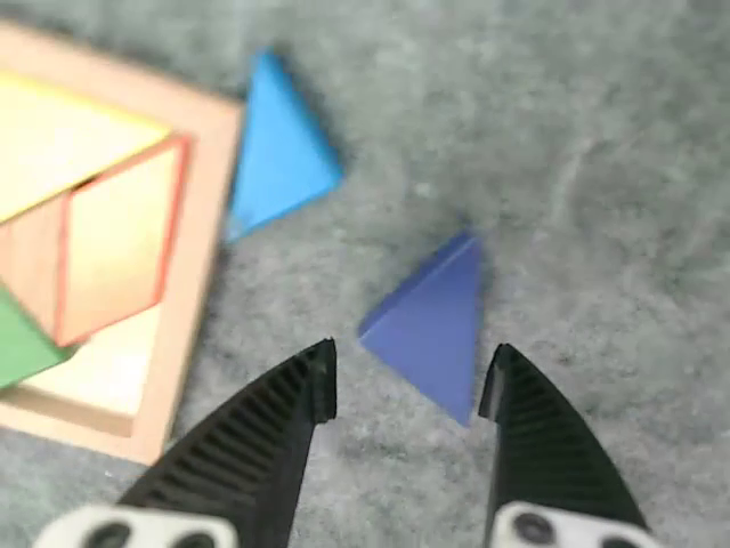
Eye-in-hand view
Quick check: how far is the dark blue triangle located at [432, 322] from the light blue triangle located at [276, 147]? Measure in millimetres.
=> I get 59 millimeters.
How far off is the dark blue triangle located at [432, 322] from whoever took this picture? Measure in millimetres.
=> About 135 millimeters from the camera.
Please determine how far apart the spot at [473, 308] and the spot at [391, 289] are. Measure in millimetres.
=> Somewhere around 25 millimeters.
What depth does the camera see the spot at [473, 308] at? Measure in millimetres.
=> I'd say 133 millimeters.
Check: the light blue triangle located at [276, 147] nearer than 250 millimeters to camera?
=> yes
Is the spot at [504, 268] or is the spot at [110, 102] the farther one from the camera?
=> It would be the spot at [504, 268].
